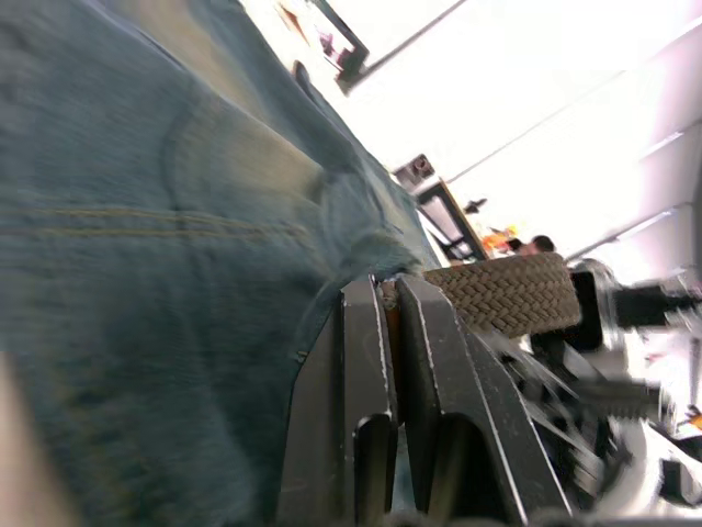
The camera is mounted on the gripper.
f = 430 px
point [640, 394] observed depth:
14.1 cm.
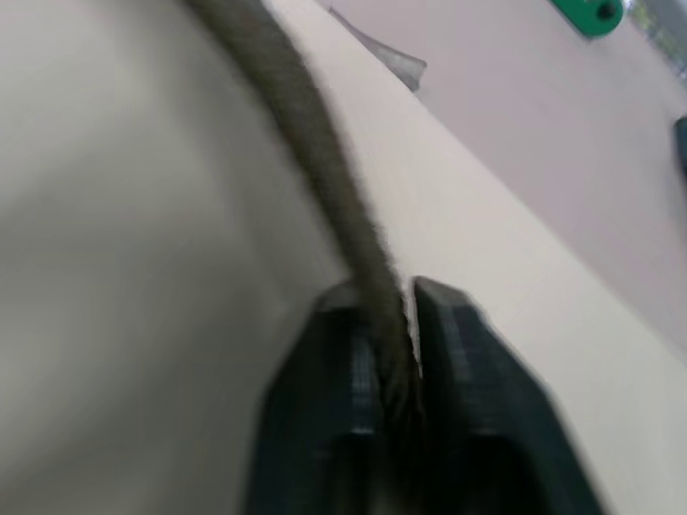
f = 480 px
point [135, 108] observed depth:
8.9 cm.
